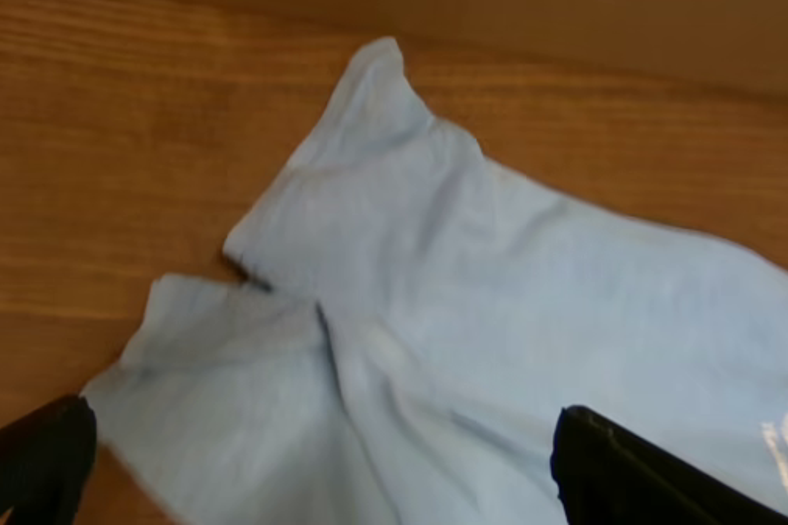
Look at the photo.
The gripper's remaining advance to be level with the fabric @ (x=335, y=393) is 0.09 metres.
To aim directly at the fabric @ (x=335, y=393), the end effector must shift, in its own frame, down.
